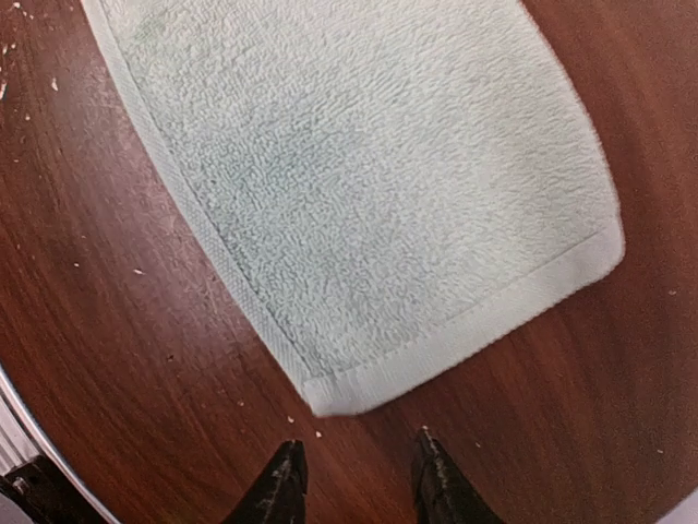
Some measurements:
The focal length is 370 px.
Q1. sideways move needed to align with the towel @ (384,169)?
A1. 0.007 metres to the right

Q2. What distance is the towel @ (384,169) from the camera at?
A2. 0.107 metres

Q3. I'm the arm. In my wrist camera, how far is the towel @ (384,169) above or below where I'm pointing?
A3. 0.068 metres up

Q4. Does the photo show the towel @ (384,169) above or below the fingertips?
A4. above

